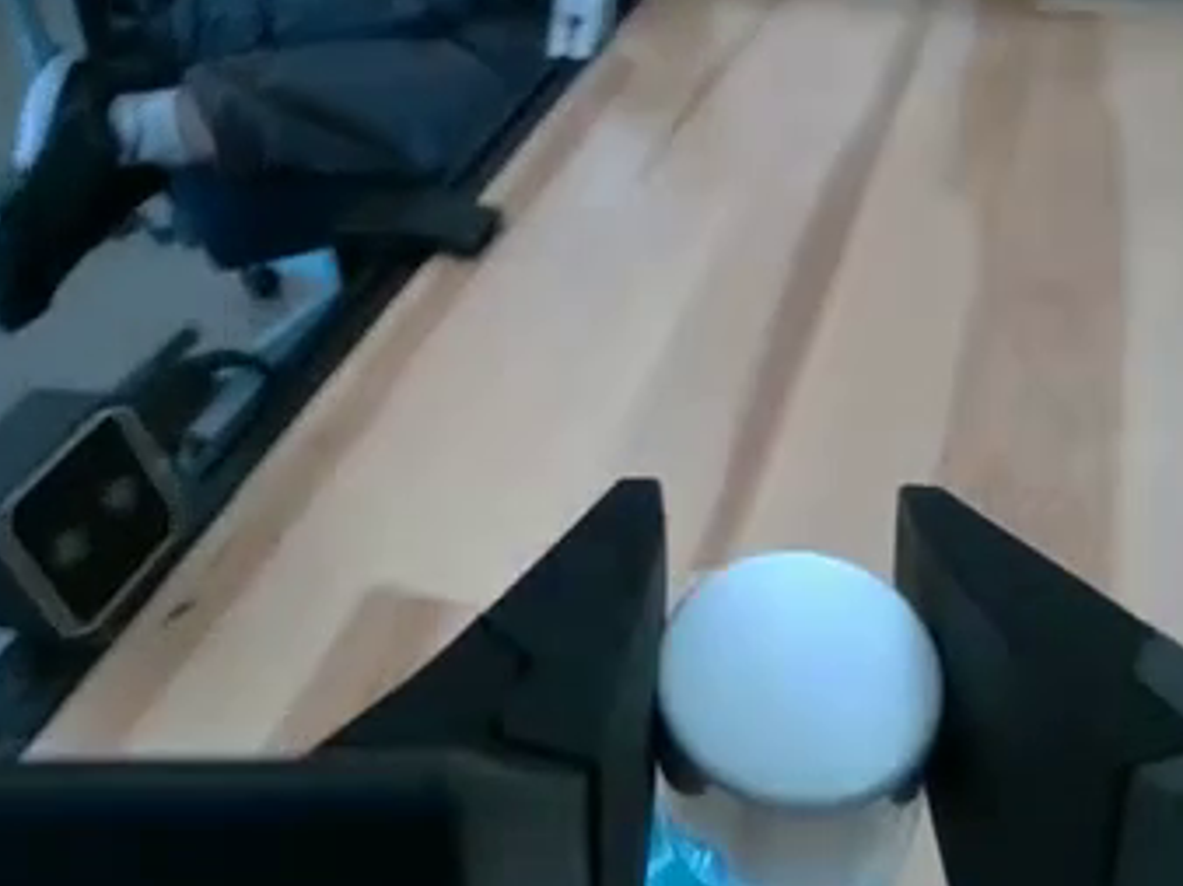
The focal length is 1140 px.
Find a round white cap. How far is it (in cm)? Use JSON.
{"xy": [799, 684], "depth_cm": 8.4}
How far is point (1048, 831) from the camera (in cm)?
6.8
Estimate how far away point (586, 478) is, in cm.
30.5
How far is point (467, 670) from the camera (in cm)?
6.9
